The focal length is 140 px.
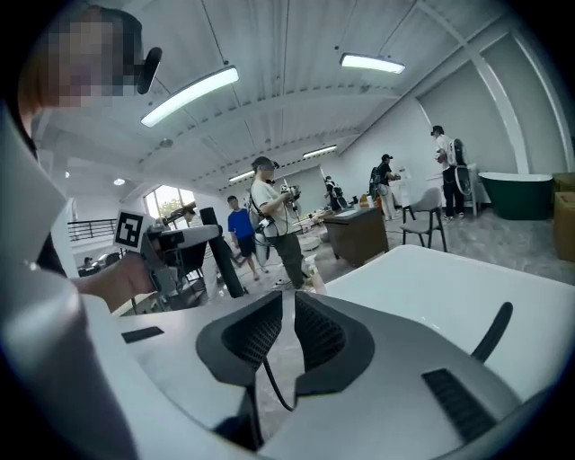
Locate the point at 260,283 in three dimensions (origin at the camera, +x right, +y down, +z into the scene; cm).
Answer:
(-46.4, 102.9, 234.7)

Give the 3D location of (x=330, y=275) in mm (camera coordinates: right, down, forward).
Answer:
(644, 706, 1870)

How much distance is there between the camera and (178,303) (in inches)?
72.11

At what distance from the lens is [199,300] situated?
2113mm

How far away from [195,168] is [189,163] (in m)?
0.342

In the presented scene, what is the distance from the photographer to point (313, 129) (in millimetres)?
3333

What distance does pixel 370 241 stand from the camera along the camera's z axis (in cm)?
145.7

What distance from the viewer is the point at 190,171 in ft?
10.084

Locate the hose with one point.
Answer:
(272, 382)

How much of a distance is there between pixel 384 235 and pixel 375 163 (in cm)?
374.0

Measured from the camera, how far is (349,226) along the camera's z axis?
56.76 inches

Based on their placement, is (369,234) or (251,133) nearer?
(369,234)

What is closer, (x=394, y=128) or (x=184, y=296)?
(x=184, y=296)

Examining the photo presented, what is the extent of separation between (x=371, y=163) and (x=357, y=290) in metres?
4.906

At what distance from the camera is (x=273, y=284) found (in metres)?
2.161

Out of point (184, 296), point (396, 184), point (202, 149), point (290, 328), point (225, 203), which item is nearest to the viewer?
point (290, 328)

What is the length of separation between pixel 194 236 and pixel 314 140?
15.433ft

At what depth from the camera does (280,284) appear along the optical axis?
6.724ft
